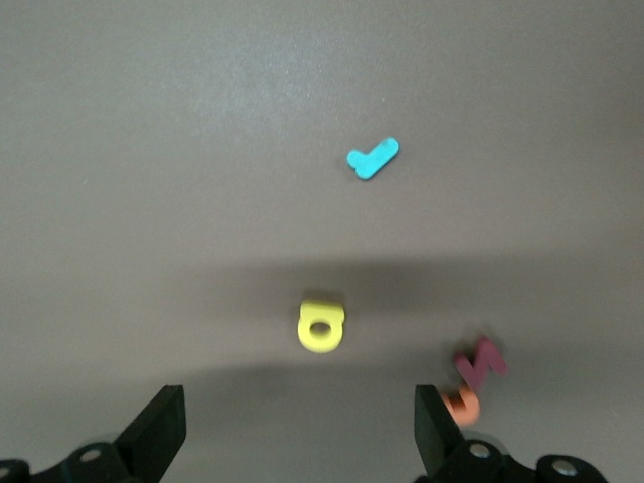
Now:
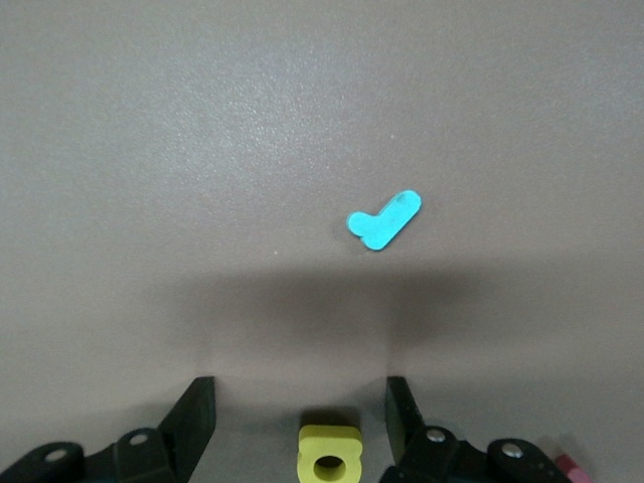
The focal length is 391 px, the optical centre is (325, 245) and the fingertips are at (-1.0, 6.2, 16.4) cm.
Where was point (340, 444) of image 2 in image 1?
[329, 313]
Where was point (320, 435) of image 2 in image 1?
[315, 305]
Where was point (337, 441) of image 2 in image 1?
[327, 311]
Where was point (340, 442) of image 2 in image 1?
[329, 312]
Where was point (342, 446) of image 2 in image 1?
[330, 315]
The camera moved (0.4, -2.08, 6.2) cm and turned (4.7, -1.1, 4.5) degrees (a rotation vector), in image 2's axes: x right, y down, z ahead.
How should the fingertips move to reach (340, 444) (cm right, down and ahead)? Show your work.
In image 1: (329, 313)
Lens distortion: small
Corrected for the turn = (329, 313) rotated by (-4.7, 1.1, -4.5) degrees = (343, 346)
Disparity in y = 346 - 444 = -98 px
Pixels from centre = 346 - 245 = 101 px
Depth = (focal length · move down - pixels from centre · move ahead) / disparity = (391 · (-2.08) - 101 · 6.2) / (-98) = (-813.28 - 626.2) / (-98) = -1439.48 / (-98) = 14.7 cm
Right of the camera = (x - centre x) · depth / focal length = (340 - 325) · 14.7 / 391 = 0.6 cm
Down from the camera = (y - centre y) · depth / focal length = (444 - 245) · 14.7 / 391 = 7.5 cm
Offset = (right, down, depth) - fingertips = (0.6, 7.5, 14.7) - (-1.0, 6.2, 16.4) = (1.6, 1.3, -1.7) cm
Between the fingers? maybe
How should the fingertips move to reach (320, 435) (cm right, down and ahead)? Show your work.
In image 1: (315, 305)
Lens distortion: small
Corrected for the turn = (315, 305) rotated by (-4.7, 1.1, -4.5) degrees = (328, 339)
Disparity in y = 339 - 435 = -96 px
Pixels from centre = 339 - 245 = 94 px
Depth = (focal length · move down - pixels from centre · move ahead) / disparity = (391 · (-2.08) - 94 · 6.2) / (-96) = (-813.28 - 582.8) / (-96) = -1396.08 / (-96) = 14.5 cm
Right of the camera = (x - centre x) · depth / focal length = (320 - 325) · 14.5 / 391 = -0.2 cm
Down from the camera = (y - centre y) · depth / focal length = (435 - 245) · 14.5 / 391 = 7.0 cm
Offset = (right, down, depth) - fingertips = (-0.2, 7.0, 14.5) - (-1.0, 6.2, 16.4) = (0.8, 0.8, -1.9) cm
Between the fingers? yes
